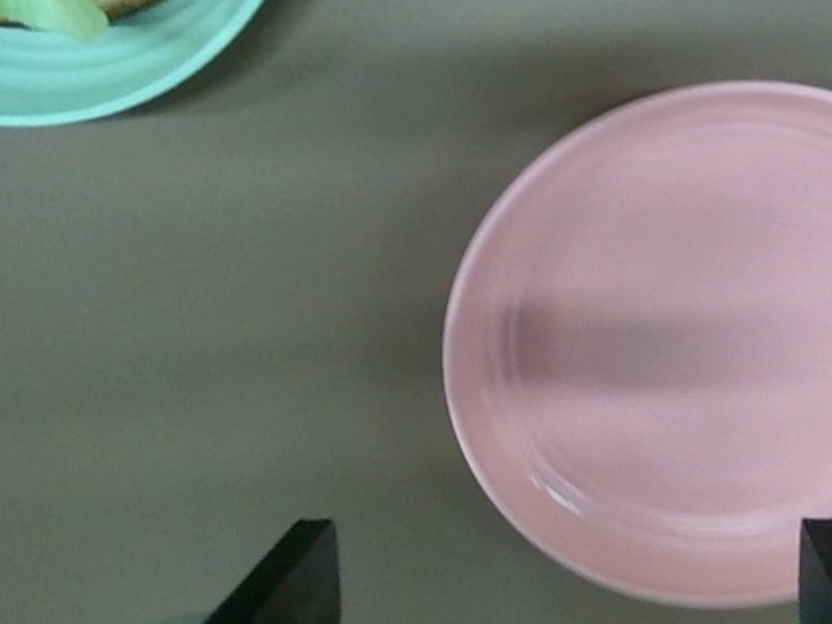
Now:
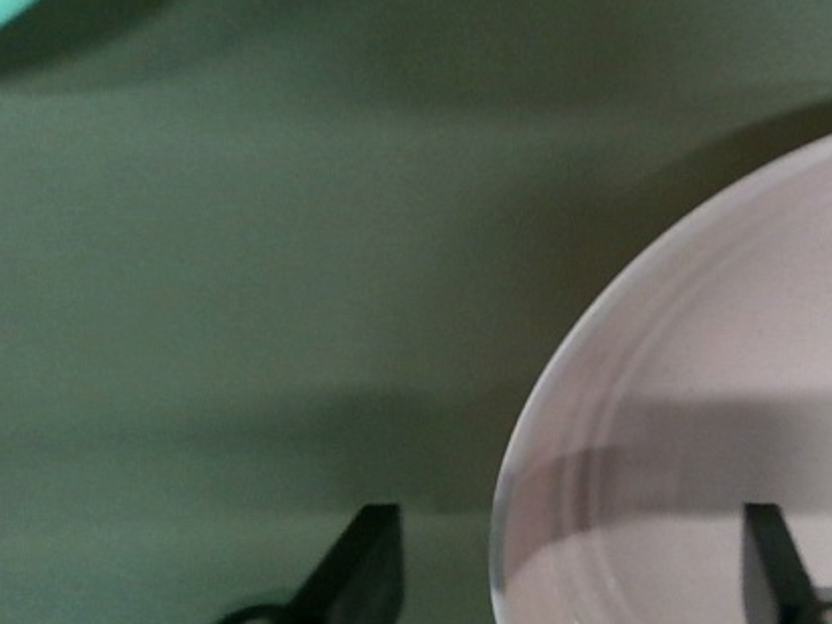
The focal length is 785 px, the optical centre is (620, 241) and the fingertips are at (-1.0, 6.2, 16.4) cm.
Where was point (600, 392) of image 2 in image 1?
[502, 319]
